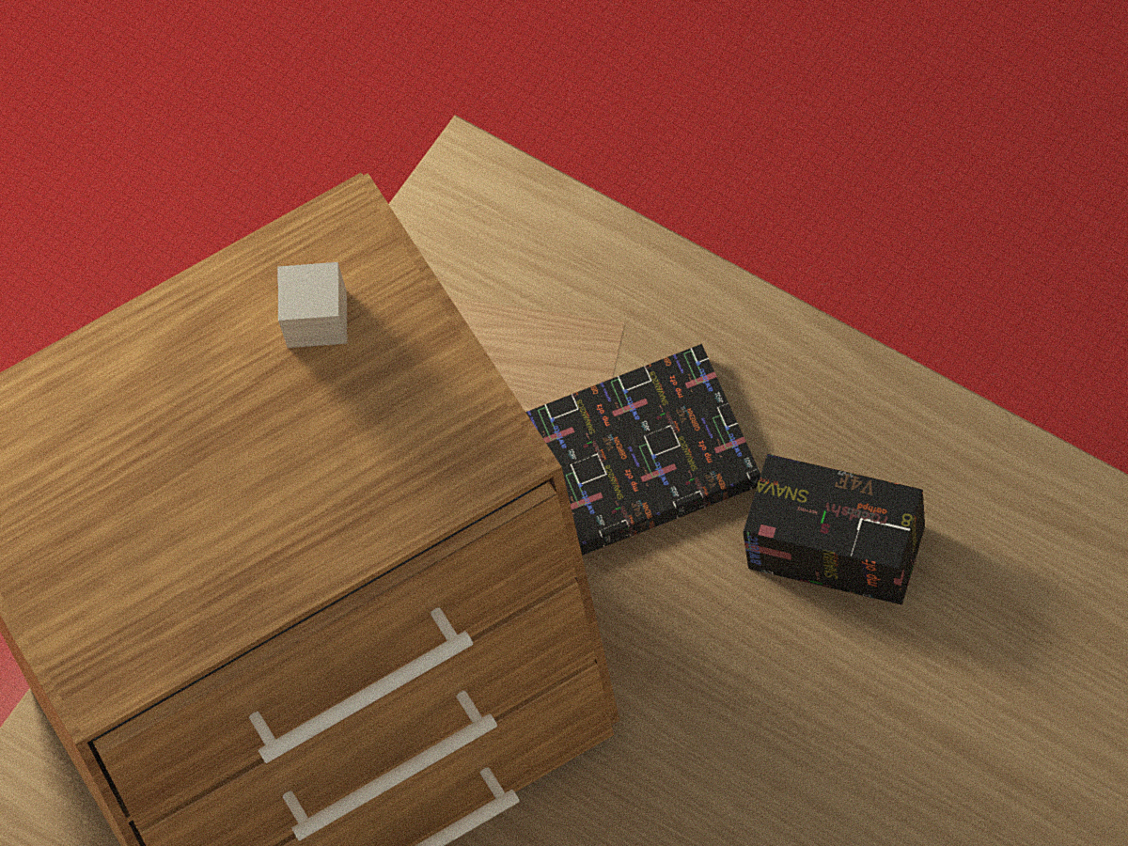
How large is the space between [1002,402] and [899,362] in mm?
680

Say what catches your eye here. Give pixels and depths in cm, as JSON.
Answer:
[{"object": "book", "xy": [647, 447], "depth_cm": 358.9}]

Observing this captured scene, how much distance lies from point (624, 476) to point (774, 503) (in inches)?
5.54

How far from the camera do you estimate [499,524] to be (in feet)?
10.154

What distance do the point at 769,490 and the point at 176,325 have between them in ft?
1.827

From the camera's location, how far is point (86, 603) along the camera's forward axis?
3089 mm

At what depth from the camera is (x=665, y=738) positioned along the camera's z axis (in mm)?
3501

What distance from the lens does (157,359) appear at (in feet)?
10.388

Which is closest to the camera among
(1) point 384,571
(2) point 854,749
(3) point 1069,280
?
(1) point 384,571

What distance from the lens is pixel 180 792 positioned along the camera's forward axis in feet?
10.380

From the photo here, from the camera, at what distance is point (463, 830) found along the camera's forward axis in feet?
11.140

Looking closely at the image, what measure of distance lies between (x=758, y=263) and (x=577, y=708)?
1045 mm

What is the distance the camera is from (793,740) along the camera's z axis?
11.450 feet

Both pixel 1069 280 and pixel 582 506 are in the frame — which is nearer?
pixel 582 506

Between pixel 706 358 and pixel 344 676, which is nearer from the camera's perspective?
pixel 344 676

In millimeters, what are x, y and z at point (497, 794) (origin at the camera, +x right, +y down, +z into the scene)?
(-50, 280, 3405)

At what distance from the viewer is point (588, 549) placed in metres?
3.570

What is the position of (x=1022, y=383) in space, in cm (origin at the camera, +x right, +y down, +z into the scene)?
(43.5, -3.7, 429.3)
